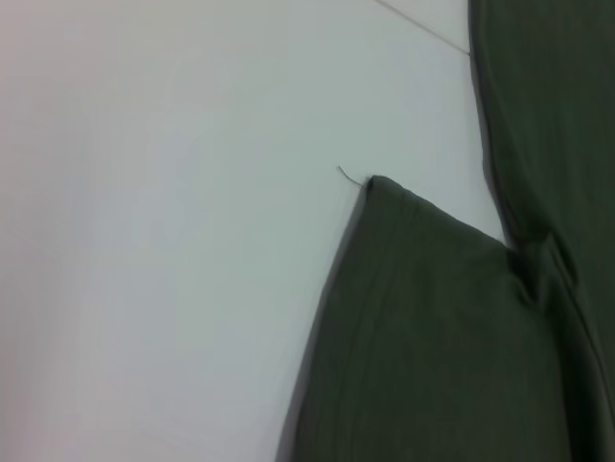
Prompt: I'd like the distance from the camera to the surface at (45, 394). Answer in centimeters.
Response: Roughly 17.2 cm from the viewpoint.

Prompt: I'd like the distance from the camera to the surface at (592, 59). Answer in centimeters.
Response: Roughly 43.6 cm from the viewpoint.

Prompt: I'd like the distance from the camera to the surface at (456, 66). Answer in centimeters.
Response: Roughly 35.2 cm from the viewpoint.

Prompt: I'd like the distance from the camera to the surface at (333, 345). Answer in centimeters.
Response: Roughly 22.6 cm from the viewpoint.

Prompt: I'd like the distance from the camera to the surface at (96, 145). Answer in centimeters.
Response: Roughly 21.6 cm from the viewpoint.

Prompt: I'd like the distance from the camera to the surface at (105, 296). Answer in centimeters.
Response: Roughly 19.3 cm from the viewpoint.

